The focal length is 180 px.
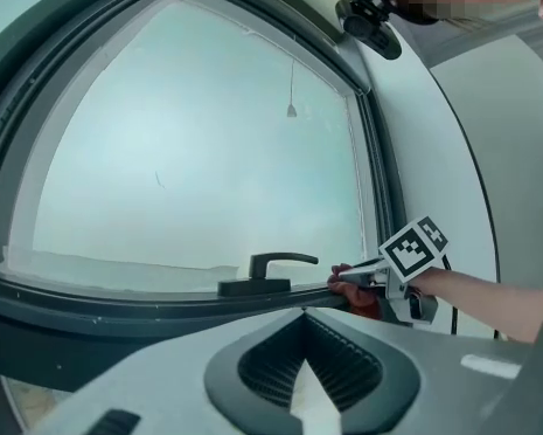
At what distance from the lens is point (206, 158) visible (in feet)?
0.954

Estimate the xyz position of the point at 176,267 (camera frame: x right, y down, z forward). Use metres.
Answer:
(-0.135, 0.069, 0.236)

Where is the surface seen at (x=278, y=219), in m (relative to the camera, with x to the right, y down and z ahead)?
(0.013, 0.003, 0.341)

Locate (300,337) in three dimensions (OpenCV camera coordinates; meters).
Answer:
(0.015, 0.072, 0.092)

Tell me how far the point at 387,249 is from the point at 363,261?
0.956 feet

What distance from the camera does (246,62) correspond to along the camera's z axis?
381mm

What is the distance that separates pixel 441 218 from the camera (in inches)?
14.87

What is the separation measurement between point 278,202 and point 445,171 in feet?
1.737

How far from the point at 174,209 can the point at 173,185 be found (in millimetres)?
38

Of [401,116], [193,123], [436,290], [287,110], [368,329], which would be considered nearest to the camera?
[368,329]

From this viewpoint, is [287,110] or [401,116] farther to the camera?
[401,116]

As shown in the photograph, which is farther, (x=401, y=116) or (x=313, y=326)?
(x=401, y=116)

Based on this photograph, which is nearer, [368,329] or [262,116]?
[368,329]

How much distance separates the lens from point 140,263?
0.214m

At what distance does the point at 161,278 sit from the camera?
223 millimetres

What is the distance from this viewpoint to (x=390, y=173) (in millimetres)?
492

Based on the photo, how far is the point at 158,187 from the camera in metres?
0.245

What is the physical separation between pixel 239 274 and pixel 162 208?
15.3 centimetres

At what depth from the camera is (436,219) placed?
15.46 inches

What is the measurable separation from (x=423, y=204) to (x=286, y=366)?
23.48 inches

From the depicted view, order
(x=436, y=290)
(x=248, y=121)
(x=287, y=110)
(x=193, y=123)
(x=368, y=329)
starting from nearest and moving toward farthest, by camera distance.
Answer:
(x=368, y=329)
(x=436, y=290)
(x=193, y=123)
(x=248, y=121)
(x=287, y=110)

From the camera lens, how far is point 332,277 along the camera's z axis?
0.318 meters

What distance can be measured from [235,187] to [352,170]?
0.404 meters
